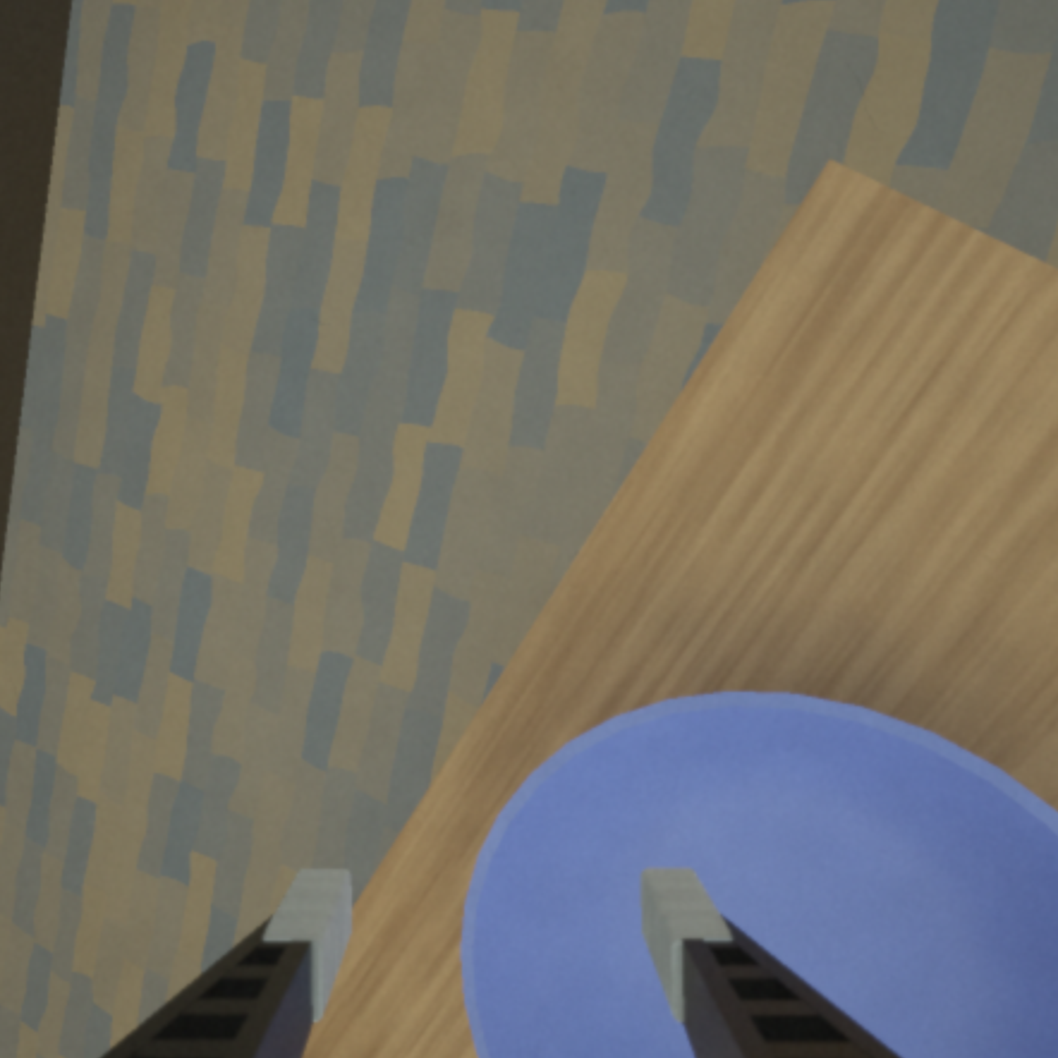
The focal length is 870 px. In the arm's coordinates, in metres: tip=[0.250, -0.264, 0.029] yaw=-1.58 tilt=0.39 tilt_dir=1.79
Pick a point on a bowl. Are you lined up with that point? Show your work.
Bowl: at (834, 891)
Where the gripper would land: (588, 781)
Gap right in the picture: about 0.051 m
Gap up in the picture: about -0.025 m
Picture right, in the arm's axes = (cos(yaw), sin(yaw)) = (cos(-1.58), sin(-1.58)) = (-0.009, -1.000)
Picture up, in the arm's axes = (-sin(yaw), cos(yaw)) = (1.000, -0.009)
Move = gap right * picture right + gap up * picture up = 0.051 * (-0.009, -1.000) + (-0.025) * (1.000, -0.009) = (-0.025, -0.051) m
Target = tip + move = (0.250, -0.264) + (-0.025, -0.051) = (0.225, -0.315) m
Distance to move = sqrt((-0.025)^2 + (-0.051)^2) = 0.057 m
Lined up (within 0.02 m)? 0.057 >= 0.02, so no
